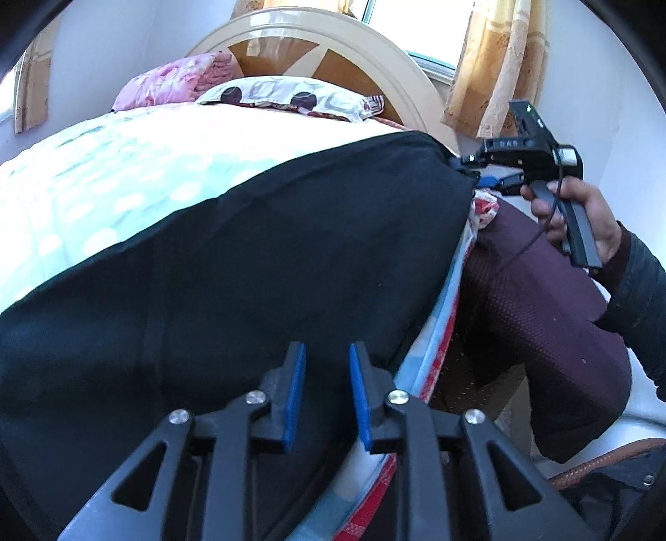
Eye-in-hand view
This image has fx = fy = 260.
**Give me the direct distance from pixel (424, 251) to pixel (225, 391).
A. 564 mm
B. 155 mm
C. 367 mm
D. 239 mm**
B

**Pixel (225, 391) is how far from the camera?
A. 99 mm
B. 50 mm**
A

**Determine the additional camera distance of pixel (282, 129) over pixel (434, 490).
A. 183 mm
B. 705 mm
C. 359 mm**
C

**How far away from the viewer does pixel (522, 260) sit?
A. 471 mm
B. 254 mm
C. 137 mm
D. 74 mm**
B

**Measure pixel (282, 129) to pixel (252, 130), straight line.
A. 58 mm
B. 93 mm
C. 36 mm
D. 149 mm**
A

